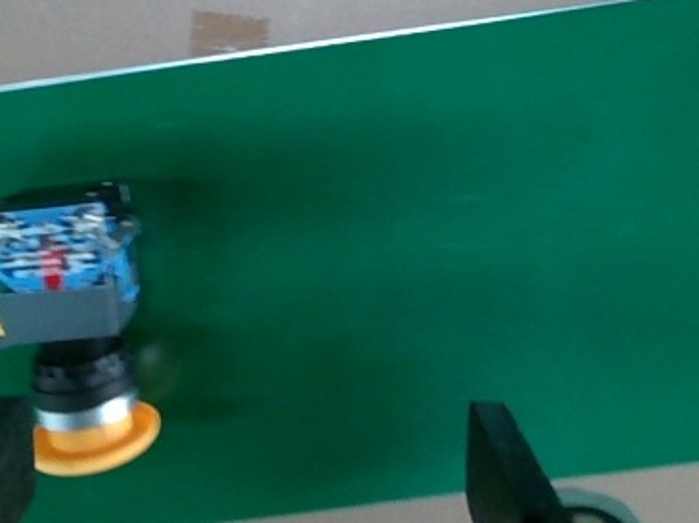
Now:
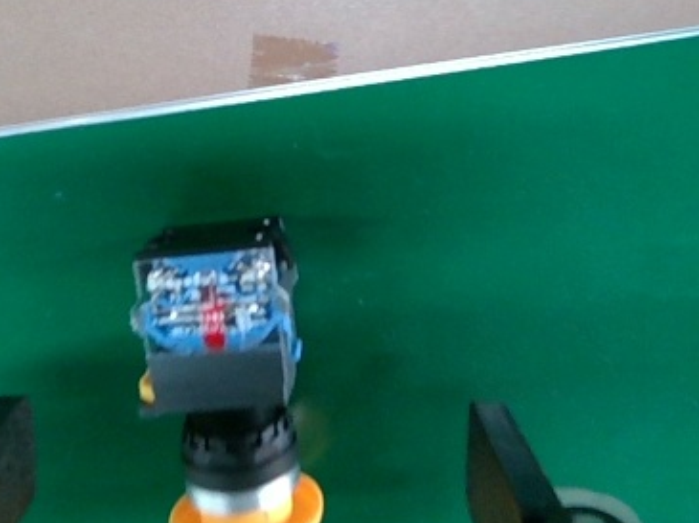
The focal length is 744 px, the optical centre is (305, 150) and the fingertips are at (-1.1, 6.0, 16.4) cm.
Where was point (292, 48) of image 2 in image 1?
[228, 23]
